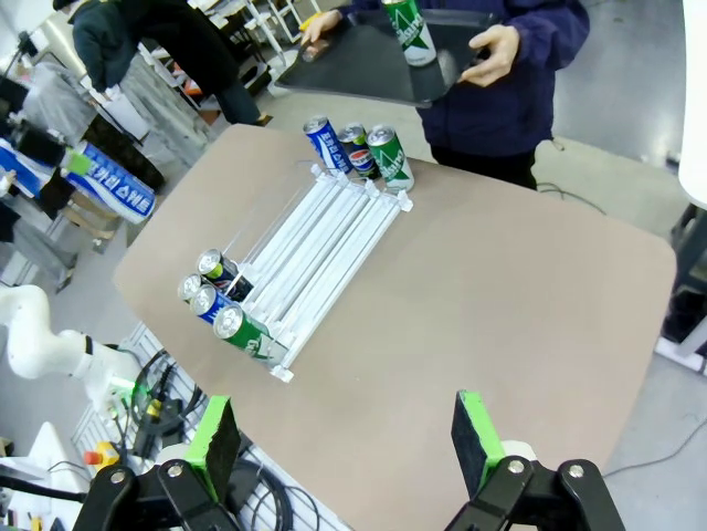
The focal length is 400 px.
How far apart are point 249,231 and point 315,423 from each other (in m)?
0.45

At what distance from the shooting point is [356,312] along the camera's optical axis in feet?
2.13

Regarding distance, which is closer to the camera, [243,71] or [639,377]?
[639,377]

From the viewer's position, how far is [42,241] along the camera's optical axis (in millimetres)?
2763

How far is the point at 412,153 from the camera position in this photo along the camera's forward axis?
6.739 ft

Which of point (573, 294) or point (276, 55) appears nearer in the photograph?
point (573, 294)

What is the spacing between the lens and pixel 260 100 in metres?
3.03

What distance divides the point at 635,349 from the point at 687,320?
1.02m

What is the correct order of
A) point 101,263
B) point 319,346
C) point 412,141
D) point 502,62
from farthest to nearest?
point 101,263, point 412,141, point 319,346, point 502,62

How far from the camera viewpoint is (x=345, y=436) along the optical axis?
55.4cm

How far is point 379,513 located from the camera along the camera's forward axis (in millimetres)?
480

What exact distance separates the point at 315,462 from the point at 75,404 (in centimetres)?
251.9

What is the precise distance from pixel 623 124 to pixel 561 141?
0.39 metres

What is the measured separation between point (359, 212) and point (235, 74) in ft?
6.66

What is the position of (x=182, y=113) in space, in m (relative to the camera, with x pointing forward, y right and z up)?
(2.140, -1.033, 0.973)

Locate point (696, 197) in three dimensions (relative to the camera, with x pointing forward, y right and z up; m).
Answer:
(0.507, 0.594, 0.135)

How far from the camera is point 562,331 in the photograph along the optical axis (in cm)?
50.8

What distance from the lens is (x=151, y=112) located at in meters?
2.00

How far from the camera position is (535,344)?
1.693 ft

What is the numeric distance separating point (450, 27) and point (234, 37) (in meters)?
3.08

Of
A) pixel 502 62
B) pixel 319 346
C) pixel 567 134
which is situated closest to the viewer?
pixel 502 62

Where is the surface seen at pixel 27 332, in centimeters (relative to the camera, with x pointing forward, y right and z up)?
(66.1, -71.0, -12.4)
